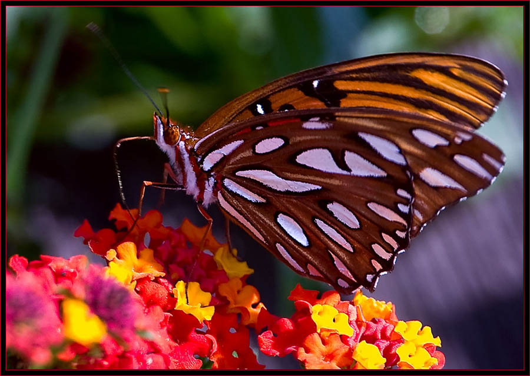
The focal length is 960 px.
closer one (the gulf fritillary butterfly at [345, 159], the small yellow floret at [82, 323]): small yellow floret
